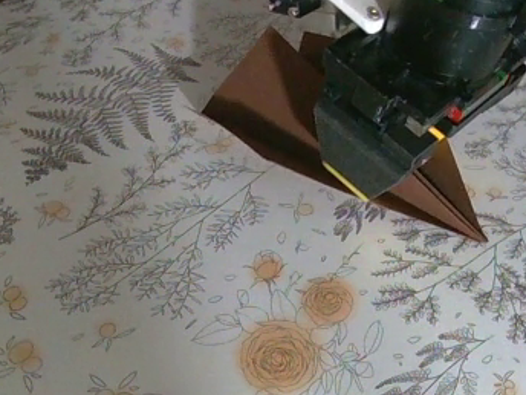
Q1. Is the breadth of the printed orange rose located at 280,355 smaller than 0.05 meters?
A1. Yes

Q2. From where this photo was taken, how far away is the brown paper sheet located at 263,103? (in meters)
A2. About 0.389 meters

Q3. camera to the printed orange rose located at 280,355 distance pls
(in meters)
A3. About 0.297 meters

